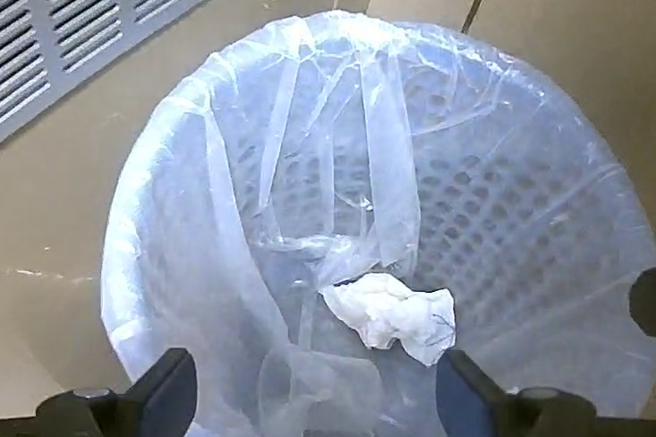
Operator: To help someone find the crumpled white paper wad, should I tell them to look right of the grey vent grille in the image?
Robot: yes
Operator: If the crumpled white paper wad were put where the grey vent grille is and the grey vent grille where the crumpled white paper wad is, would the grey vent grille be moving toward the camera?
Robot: no
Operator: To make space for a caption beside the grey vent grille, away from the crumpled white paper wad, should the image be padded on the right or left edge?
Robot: left
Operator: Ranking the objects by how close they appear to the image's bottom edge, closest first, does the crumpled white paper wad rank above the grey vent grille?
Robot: yes
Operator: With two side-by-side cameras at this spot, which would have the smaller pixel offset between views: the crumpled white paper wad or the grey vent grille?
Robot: the crumpled white paper wad
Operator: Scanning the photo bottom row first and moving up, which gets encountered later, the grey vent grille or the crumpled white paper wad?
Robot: the grey vent grille
